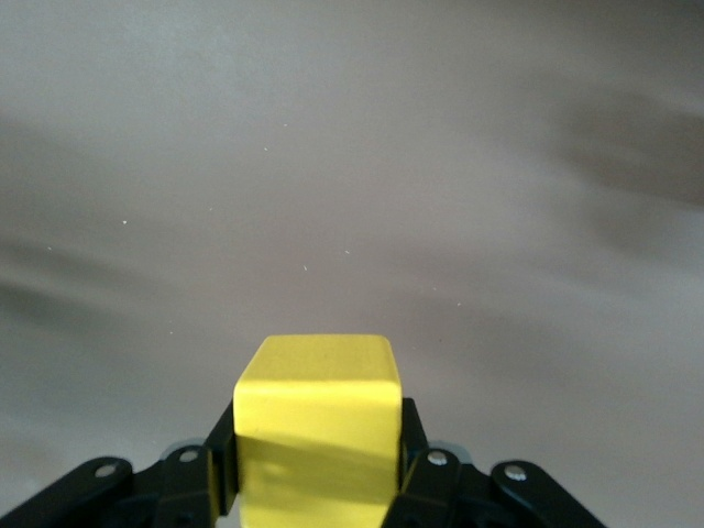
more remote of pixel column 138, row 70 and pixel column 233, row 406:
pixel column 138, row 70
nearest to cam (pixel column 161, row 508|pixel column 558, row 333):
pixel column 161, row 508
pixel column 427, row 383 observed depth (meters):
0.55
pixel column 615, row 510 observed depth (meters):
0.60
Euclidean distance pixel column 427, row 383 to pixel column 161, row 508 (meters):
0.49
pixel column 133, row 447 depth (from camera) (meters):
0.59
